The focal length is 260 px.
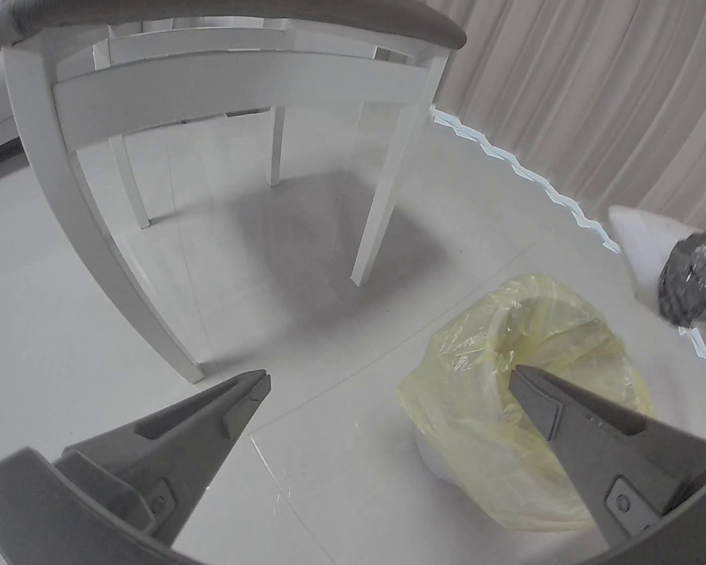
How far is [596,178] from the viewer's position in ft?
2.85

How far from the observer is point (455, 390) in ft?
0.65

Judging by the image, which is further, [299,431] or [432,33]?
[299,431]

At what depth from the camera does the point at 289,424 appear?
14.08 inches

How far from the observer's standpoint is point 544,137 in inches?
37.76

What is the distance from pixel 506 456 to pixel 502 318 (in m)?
0.12

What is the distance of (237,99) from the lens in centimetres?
14.0

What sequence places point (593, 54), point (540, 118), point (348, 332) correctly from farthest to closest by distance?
point (540, 118) → point (593, 54) → point (348, 332)

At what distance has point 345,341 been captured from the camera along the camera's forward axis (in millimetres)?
450

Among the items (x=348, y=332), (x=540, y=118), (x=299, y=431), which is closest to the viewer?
(x=299, y=431)

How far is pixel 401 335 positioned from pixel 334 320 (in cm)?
12.4

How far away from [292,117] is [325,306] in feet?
2.95

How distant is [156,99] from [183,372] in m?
0.33

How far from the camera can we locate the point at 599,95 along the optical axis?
0.68 m

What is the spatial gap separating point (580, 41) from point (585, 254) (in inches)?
39.12

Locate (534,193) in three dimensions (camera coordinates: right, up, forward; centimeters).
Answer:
(85.9, 40.4, 102.1)

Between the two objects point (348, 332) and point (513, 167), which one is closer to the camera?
point (348, 332)

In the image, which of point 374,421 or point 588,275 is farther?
point 588,275

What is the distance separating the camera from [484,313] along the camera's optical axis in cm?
23.3

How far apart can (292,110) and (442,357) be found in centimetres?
120.2

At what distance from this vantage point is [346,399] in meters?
0.40

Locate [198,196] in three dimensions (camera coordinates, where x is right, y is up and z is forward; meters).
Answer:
(-0.389, 0.201, 0.586)

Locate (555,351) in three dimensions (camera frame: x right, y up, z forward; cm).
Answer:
(25.7, -9.9, 28.2)
